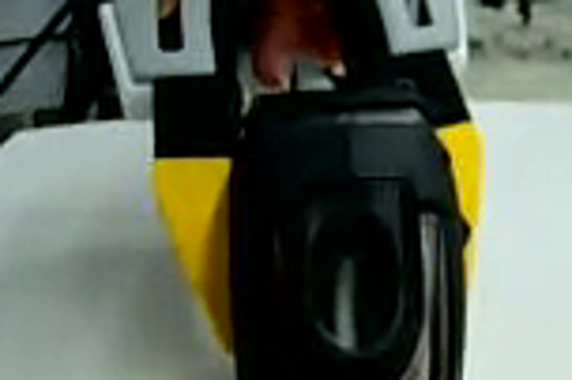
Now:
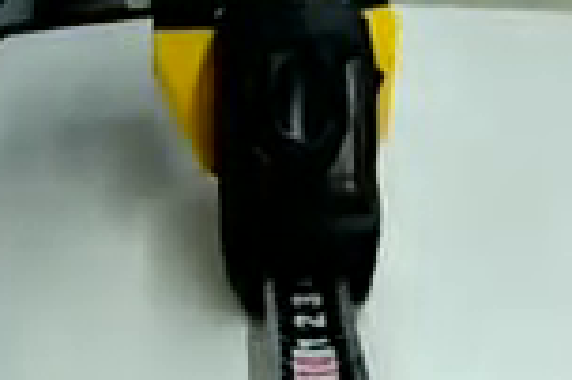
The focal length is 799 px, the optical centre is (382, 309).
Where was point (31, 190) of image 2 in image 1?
[21, 337]
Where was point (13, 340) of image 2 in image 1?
out of view
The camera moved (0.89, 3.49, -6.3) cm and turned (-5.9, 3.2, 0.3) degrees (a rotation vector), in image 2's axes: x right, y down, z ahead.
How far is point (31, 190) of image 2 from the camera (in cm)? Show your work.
Same point in image 1: (21, 337)
Lens distortion: too large to triangulate
Depth by eye ≈ 31.0 cm
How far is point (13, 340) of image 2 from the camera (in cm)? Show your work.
Same point in image 1: out of view, so can't triangulate
Depth by eye ≈ 22.5 cm
